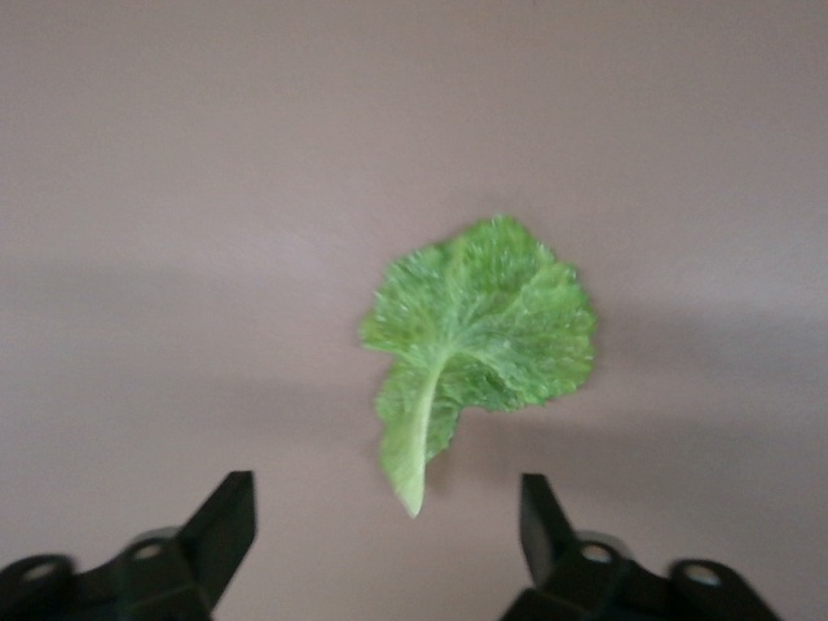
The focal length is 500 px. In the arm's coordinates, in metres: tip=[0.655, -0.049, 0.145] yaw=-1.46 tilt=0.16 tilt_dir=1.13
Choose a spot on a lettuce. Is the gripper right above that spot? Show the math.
Lettuce: pixel (484, 320)
Where the gripper would land: (430, 422)
Error right in the image ≈ 0.032 m
Error up in the image ≈ 0.059 m
Image right, in the arm's axes = (cos(yaw), sin(yaw)) = (cos(-1.46), sin(-1.46)) = (0.111, -0.994)
Image up, in the arm's axes = (-sin(yaw), cos(yaw)) = (0.994, 0.111)
Move = error right · image right + error up · image up = 0.032 · (0.111, -0.994) + 0.059 · (0.994, 0.111) = (0.062, -0.025) m
Target = tip + move = (0.655, -0.049) + (0.062, -0.025) = (0.717, -0.074) m
Distance to move = √(0.062² + (-0.025)²) = 0.067 m
Lined up (within 0.02 m)? 0.067 ≥ 0.02, so no
